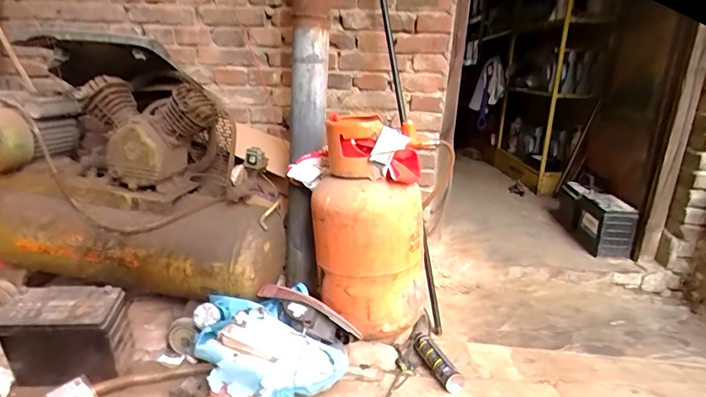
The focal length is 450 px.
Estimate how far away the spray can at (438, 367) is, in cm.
122.6
